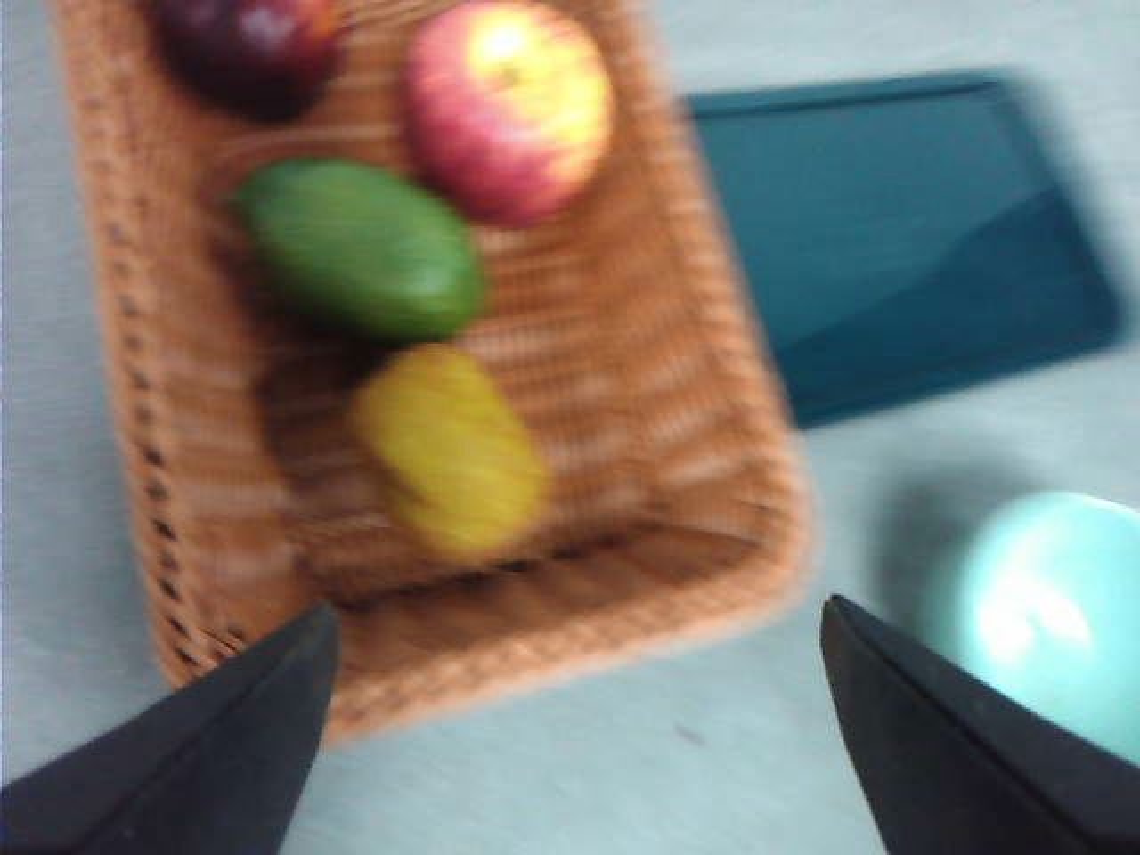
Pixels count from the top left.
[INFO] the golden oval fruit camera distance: 24.6 cm
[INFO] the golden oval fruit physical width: 4.7 cm
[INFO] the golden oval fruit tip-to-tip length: 7.0 cm
